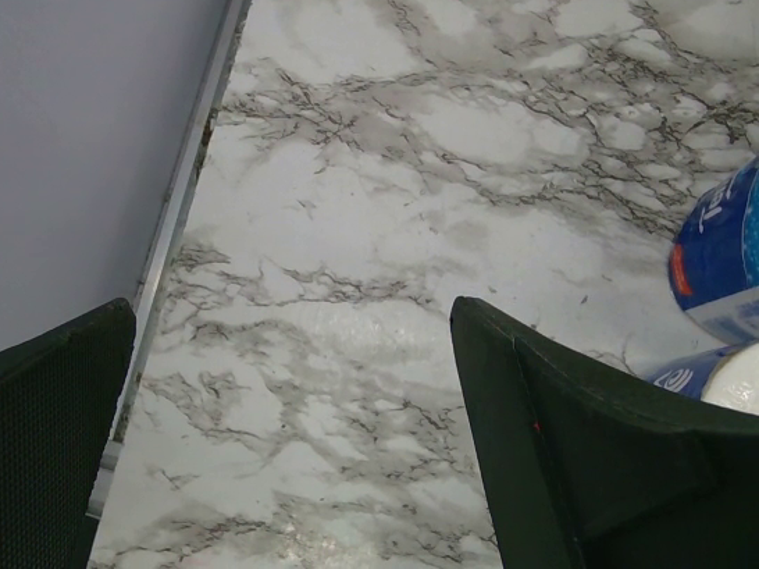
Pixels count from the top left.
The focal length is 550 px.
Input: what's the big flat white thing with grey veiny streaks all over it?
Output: it's a marble-patterned surface, like a countertop.
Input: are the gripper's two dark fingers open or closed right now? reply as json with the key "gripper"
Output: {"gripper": "open"}
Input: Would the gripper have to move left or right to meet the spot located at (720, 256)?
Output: right
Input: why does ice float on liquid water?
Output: ice floats because it's less dense than liquid water.
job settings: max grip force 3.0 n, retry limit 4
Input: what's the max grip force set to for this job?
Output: the max grip force is set to 3.0 n.
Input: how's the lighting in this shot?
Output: fairly dim, with faint glare
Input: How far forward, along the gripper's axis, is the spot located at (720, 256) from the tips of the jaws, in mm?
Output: 88
